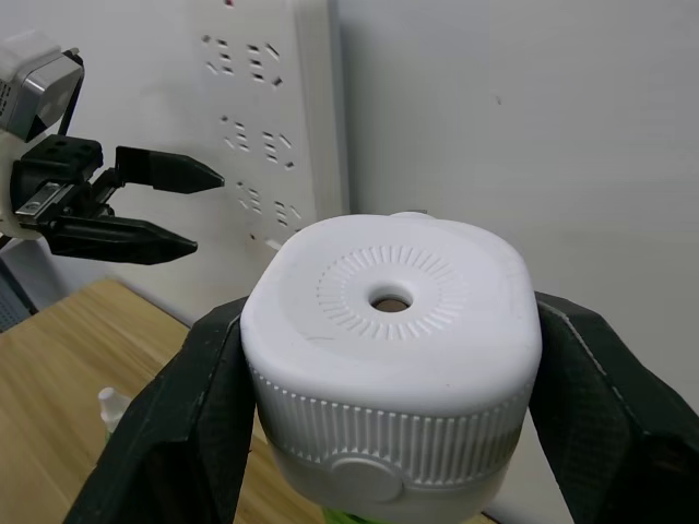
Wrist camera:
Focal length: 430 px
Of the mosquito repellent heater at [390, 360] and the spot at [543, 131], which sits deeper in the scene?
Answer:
The spot at [543, 131]
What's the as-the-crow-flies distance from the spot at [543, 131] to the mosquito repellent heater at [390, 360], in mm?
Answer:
About 126 mm
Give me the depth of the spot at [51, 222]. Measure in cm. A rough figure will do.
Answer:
About 22 cm
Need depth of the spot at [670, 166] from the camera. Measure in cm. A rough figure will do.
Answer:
About 14 cm
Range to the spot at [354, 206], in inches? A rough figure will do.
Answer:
About 9 in
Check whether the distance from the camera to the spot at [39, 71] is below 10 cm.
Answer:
No
